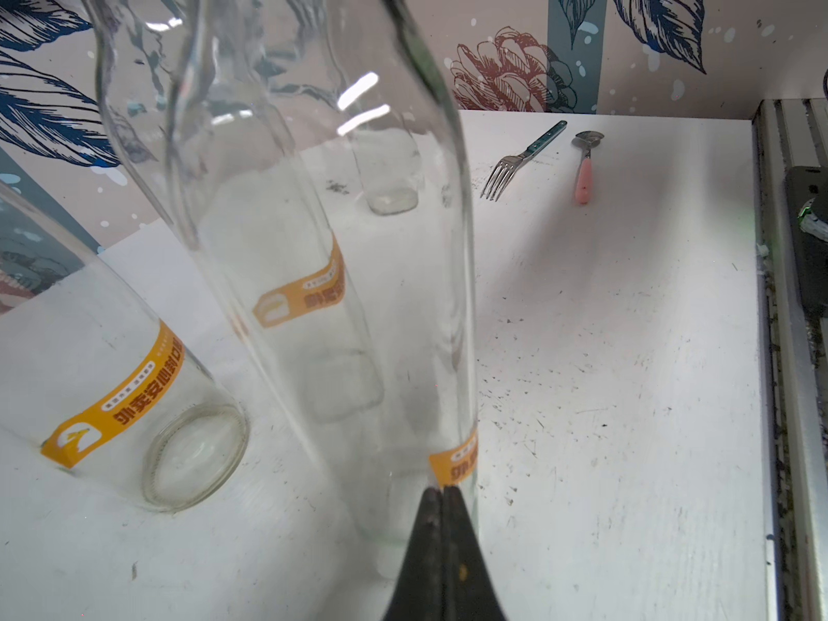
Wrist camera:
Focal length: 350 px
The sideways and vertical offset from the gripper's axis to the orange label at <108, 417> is 15 centimeters left and 3 centimeters down.
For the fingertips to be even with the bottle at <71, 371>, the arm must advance 6 centimeters.
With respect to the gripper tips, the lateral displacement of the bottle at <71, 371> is 15 centimeters left.
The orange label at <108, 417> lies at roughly 16 centimeters from the camera.
